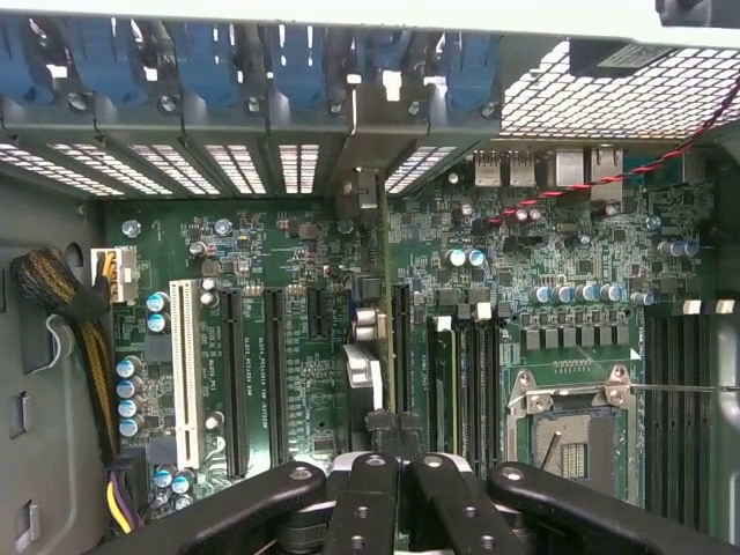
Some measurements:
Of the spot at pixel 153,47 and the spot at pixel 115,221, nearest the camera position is the spot at pixel 153,47.
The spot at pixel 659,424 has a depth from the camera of 0.254 m.
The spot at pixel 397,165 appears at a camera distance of 0.155 m.
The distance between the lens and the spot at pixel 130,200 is 0.212 m.
